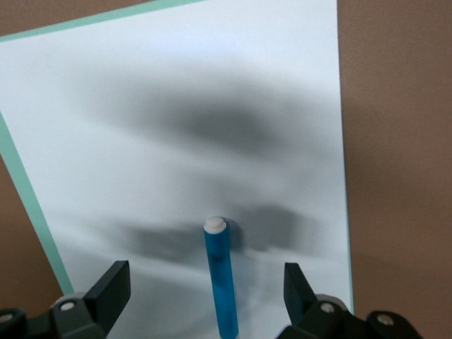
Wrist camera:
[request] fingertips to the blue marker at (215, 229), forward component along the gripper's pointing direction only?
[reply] about 2.0 centimetres
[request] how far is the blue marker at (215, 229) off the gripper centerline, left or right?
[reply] right by 0.3 centimetres
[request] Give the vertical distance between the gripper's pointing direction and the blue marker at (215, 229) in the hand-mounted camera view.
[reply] up by 1.8 centimetres
